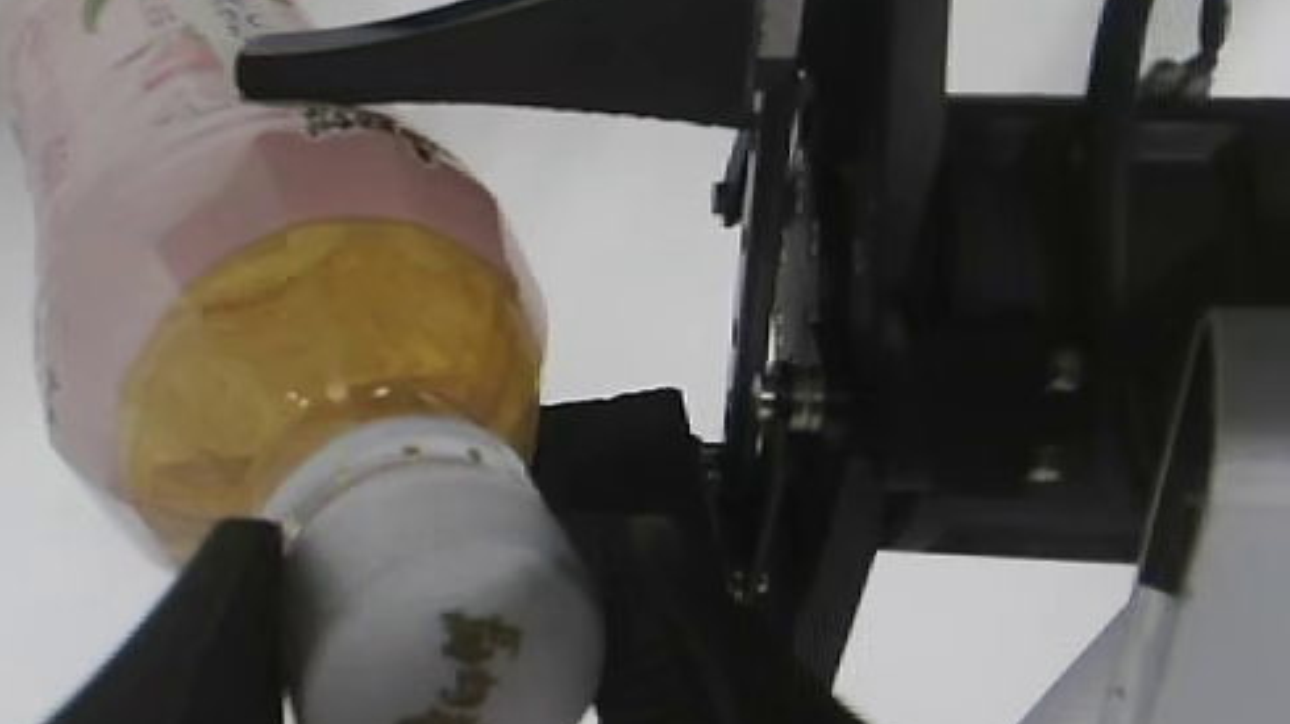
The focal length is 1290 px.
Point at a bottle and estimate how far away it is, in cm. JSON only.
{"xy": [288, 309], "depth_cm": 15.3}
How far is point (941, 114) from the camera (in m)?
0.16
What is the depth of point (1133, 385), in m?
0.16
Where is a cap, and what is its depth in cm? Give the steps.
Location: (440, 598)
Endpoints: (288, 628), (592, 592)
Span in the image = sqrt((592 - 288)^2 + (628 - 592)^2) = 306 px
Physical span: about 2.6 cm
Depth = focal length * physical span / span in the image = 1290 * 2.6 / 306 = 11.0 cm
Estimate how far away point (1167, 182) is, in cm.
16.3
